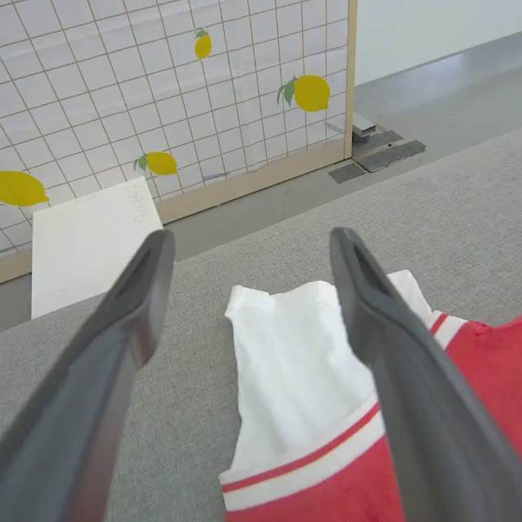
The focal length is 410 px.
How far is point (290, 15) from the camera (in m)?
0.722
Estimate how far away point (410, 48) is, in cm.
107.9
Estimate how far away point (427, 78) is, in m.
1.210
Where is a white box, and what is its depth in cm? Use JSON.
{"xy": [91, 256], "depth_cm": 66.2}
